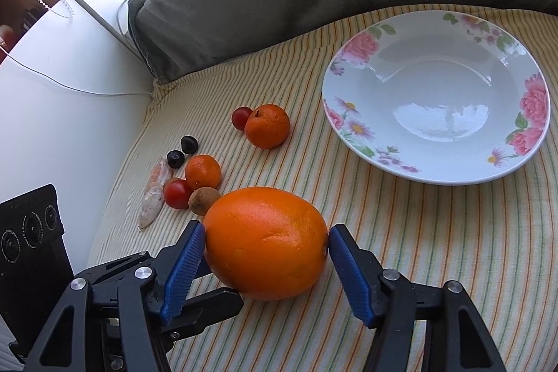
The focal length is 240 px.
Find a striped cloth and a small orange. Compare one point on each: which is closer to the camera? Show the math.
Striped cloth: pixel (455, 250), depth ≈ 8.8 cm
Small orange: pixel (203, 171), depth ≈ 21.4 cm
Depths: 8.8 < 21.4
Closer: striped cloth
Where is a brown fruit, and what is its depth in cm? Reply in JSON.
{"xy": [203, 200], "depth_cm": 19.8}
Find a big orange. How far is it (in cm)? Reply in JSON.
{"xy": [266, 241], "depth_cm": 10.1}
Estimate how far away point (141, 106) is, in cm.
47.9
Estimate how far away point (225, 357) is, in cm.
12.3
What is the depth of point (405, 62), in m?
0.165
